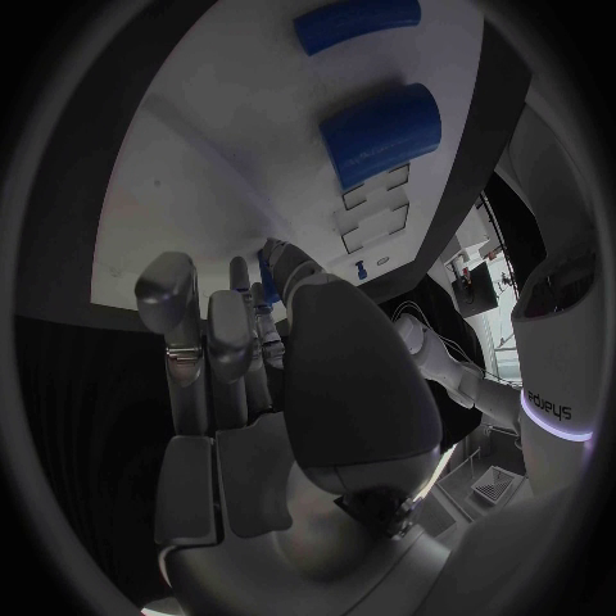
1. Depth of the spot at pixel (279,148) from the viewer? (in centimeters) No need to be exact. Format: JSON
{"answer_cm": 8}
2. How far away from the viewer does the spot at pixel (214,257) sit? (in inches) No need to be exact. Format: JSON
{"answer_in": 5}
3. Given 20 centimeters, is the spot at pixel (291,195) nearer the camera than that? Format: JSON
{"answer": true}
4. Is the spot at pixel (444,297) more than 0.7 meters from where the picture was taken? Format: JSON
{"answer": true}
